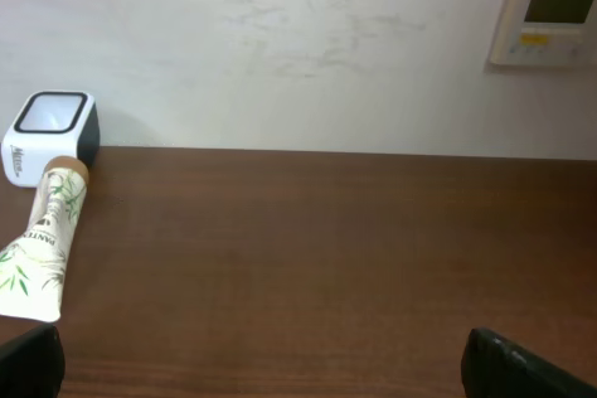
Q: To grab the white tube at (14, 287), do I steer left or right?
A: The white tube at (14, 287)? left.
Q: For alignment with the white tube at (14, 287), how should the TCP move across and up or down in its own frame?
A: You'd move 0.189 m to the left and 0.120 m down.
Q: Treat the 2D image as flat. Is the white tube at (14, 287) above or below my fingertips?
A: The white tube at (14, 287) appears above the fingertips in the 2D image.
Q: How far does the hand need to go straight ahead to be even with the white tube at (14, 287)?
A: Approx. 0.180 m.
